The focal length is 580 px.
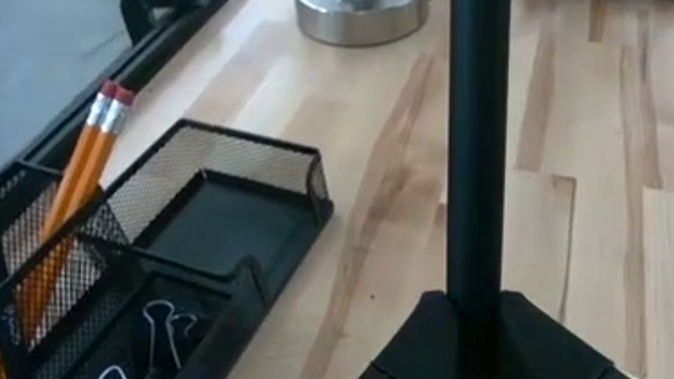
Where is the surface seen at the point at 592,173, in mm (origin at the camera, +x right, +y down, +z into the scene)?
(177, -12, 385)

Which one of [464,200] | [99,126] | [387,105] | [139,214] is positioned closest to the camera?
[464,200]

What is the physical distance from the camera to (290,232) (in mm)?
371

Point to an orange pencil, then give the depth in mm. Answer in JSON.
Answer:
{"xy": [76, 184], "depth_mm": 279}

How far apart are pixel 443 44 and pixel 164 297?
0.33m

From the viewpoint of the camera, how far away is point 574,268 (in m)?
0.33

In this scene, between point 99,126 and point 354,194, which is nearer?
point 99,126

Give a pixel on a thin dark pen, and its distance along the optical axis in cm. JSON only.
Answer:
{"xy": [478, 105], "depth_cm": 9.6}

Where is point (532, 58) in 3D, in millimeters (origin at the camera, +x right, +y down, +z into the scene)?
(170, -114, 492)

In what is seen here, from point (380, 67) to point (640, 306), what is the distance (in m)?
0.29

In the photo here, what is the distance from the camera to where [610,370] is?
0.07 meters

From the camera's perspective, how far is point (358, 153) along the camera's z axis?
0.43 meters

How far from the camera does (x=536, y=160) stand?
0.40 m

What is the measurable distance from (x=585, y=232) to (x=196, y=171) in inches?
10.23

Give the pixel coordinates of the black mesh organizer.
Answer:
(112, 320)

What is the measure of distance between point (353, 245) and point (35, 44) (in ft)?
9.12

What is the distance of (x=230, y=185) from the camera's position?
1.348 feet

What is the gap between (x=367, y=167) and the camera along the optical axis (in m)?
0.41

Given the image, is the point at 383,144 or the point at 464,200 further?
the point at 383,144

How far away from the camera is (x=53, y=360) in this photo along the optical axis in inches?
11.84
